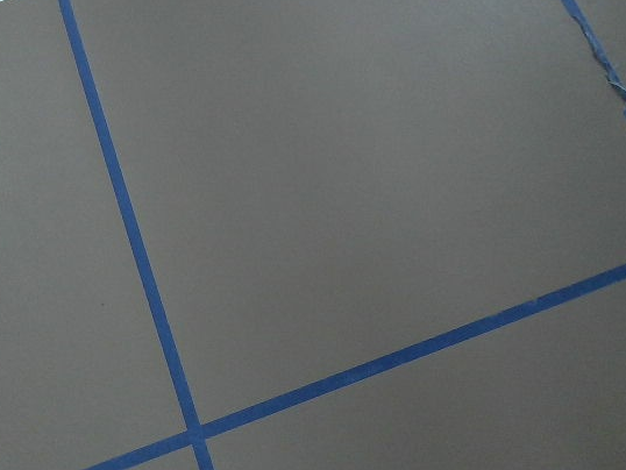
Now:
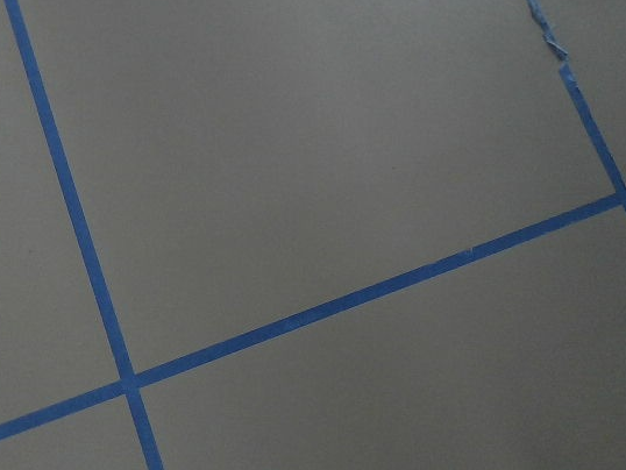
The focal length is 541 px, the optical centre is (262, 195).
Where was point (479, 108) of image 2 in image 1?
[541, 154]
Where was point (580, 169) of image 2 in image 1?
out of view
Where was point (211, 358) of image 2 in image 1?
[274, 410]
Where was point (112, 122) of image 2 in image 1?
[175, 179]
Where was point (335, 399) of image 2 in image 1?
[399, 453]
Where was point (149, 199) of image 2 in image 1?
[212, 253]
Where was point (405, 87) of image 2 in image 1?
[462, 135]
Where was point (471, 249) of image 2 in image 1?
[536, 300]
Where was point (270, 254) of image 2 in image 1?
[330, 306]
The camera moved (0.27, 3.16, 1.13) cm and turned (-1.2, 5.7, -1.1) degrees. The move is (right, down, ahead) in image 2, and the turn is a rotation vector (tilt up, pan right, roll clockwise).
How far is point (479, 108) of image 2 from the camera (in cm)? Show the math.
In image 1: (541, 154)
Lens distortion: small
Corrected for the turn = (541, 154) rotated by (1.2, -5.7, 1.1) degrees = (477, 149)
Parallax in y = 149 − 108 = 41 px
Pixels from centre = 149 − 195 = -46 px
Depth = (focal length × move down − pixels from centre × move ahead) / parallax = (541 × 3.16 − (-46) × 1.13) / 41 = (1709.56 − (-51.98)) / 41 = 1761.54 / 41 = 43.0 cm
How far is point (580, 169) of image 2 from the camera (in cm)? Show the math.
In image 1: out of view, so can't triangulate
Depth ≈ 42.0 cm
